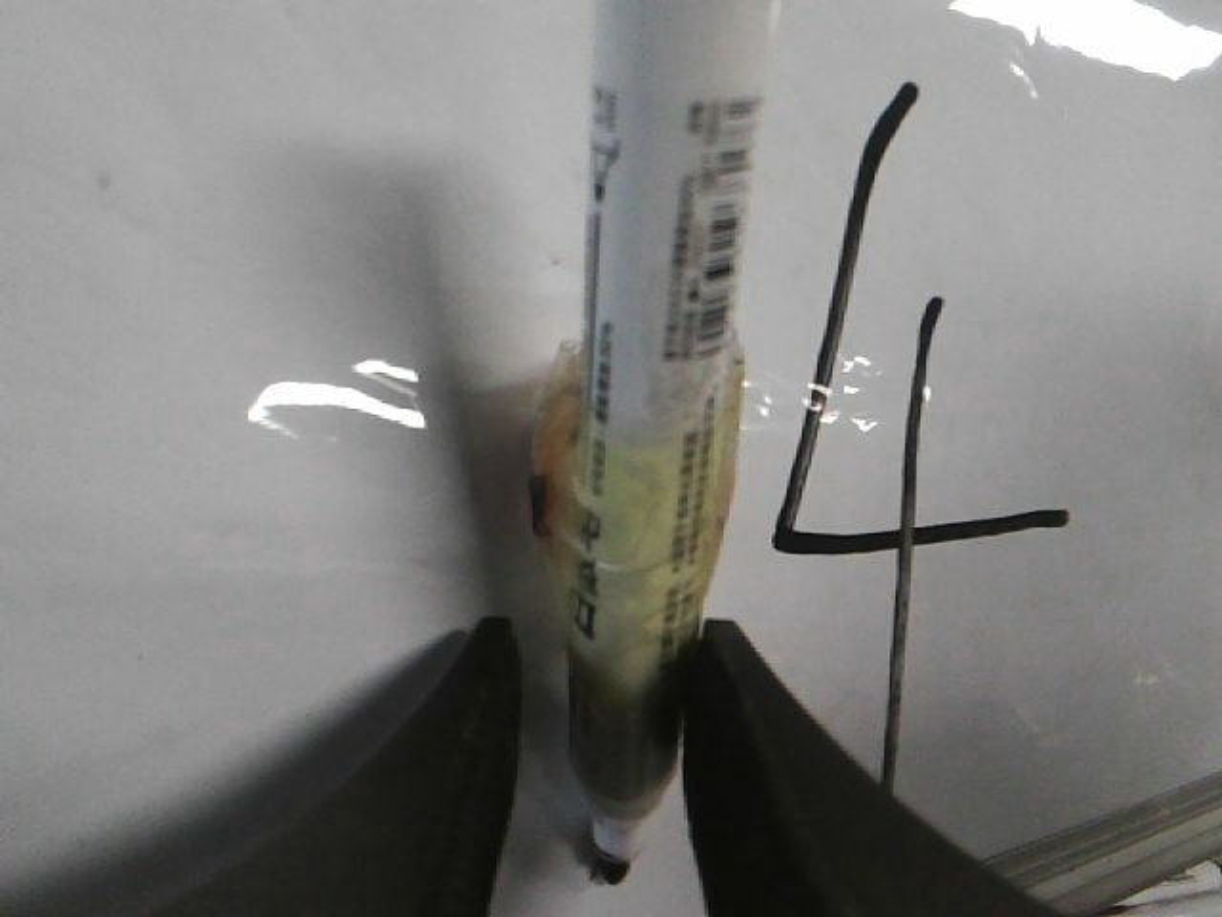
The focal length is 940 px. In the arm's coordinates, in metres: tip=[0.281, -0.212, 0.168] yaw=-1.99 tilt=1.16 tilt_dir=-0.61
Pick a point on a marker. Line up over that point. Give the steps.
Marker: at (659, 383)
Going straight down, the gripper lands at: (608, 688)
Error right in the image ≈ -0.016 m (measured parallel to the ground, though from here the point appears right of the landing spot)
Error up in the image ≈ 0.006 m
Image right, in the arm's axes = (cos(yaw), sin(yaw)) = (cos(-1.99), sin(-1.99)) = (-0.407, -0.913)
Image up, in the arm's axes = (-sin(yaw), cos(yaw)) = (0.913, -0.407)
Move = error right × image right + error up × image up = -0.016 × (-0.407, -0.913) + 0.006 × (0.913, -0.407) = (0.012, 0.012) m
Target = tip + move = (0.281, -0.212) + (0.012, 0.012) = (0.293, -0.200) m
Distance to move = √(0.012² + 0.012²) = 0.017 m
Lined up before moving (within 0.02 m)? 0.017 < 0.02, so yes
